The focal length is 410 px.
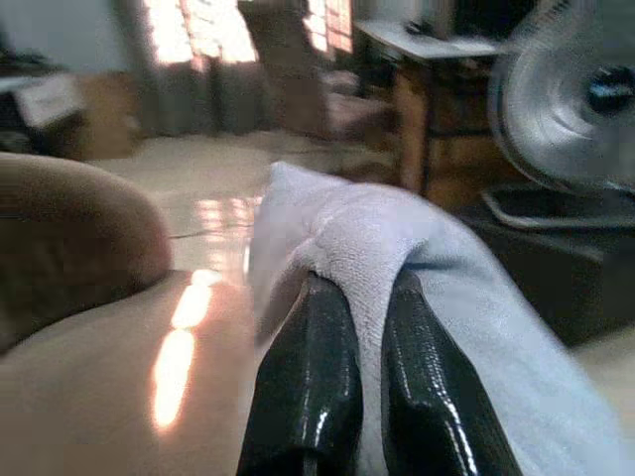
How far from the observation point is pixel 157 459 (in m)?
0.49

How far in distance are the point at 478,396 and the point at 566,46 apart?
41.93 inches

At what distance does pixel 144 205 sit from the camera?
2.657 ft

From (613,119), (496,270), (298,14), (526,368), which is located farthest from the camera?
(298,14)

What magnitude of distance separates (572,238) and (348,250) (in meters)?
1.04

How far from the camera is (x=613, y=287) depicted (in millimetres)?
947

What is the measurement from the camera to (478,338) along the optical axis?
10.1cm

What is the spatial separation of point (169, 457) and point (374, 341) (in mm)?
518

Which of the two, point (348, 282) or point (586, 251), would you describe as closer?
point (348, 282)

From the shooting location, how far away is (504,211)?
3.406ft

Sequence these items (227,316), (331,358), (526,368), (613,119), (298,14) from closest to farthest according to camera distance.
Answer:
(331,358), (526,368), (227,316), (613,119), (298,14)

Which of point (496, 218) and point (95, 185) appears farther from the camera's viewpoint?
point (496, 218)

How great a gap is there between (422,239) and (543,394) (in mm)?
45

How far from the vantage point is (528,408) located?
9.2 cm

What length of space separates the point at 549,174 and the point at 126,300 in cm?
97.4

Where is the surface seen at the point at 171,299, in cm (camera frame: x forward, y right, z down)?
(77.5, -28.0, 11.0)

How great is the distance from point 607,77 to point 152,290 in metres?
1.04

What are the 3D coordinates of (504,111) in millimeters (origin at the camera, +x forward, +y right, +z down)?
(947, 430, -303)

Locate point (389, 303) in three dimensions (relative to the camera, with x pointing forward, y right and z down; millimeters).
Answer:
(77, 13, 12)

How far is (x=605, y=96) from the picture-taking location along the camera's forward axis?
0.86 m

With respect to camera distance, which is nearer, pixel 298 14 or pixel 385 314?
pixel 385 314

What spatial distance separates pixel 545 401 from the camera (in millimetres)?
94

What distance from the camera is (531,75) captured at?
911 millimetres
